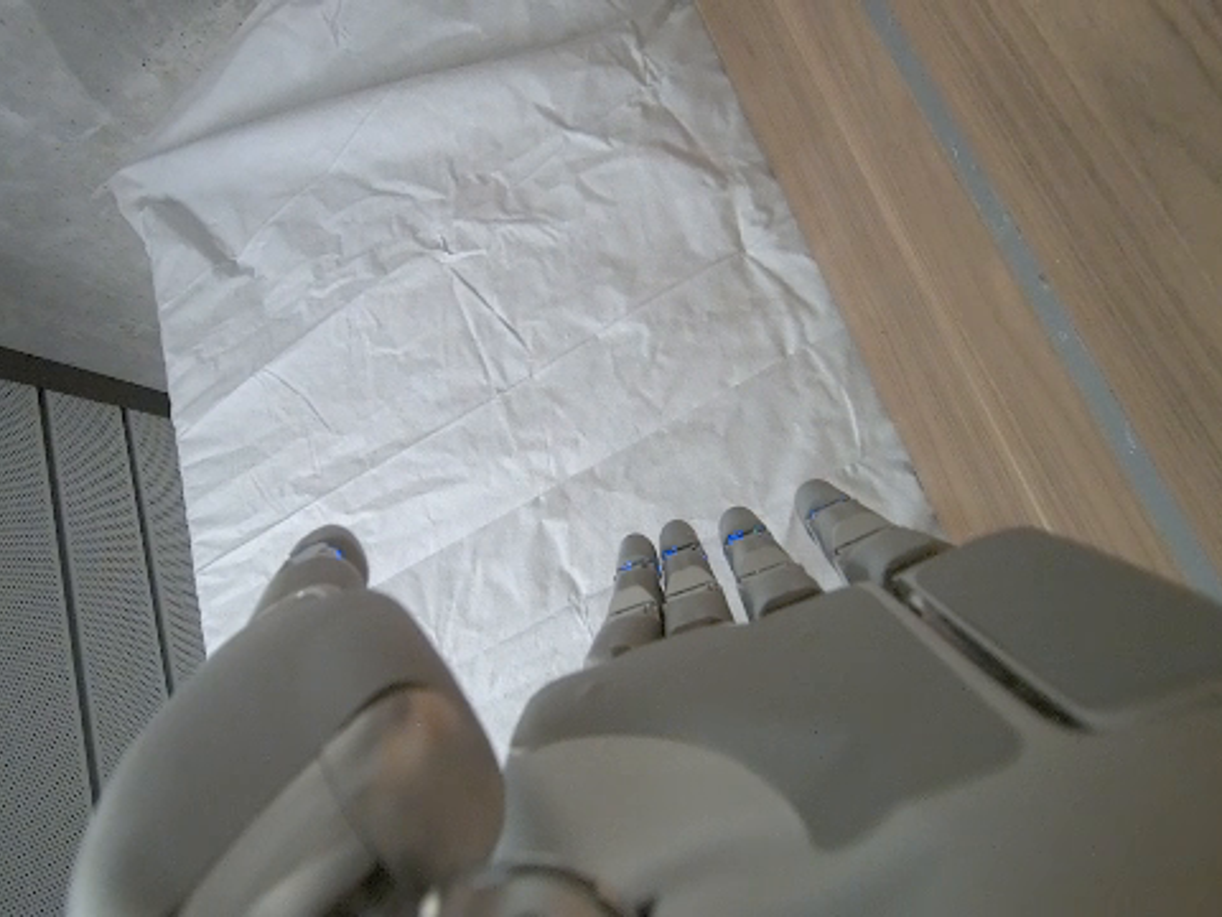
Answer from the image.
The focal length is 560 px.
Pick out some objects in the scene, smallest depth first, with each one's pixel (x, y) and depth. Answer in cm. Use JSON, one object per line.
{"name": "white crumpled sheet", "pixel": [492, 296], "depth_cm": 65.4}
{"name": "gray perforated metal panel", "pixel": [113, 615], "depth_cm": 132.8}
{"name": "gray perforated metal panel", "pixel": [154, 439], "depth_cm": 158.7}

